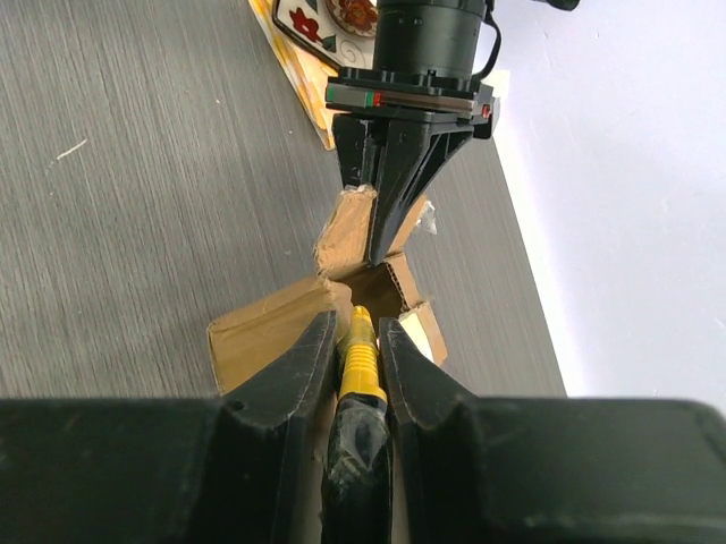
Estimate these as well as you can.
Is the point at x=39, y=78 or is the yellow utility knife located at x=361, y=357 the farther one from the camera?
the point at x=39, y=78
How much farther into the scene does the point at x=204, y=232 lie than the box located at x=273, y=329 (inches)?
4.8in
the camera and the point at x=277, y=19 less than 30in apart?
yes
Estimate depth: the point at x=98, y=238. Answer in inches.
11.2in
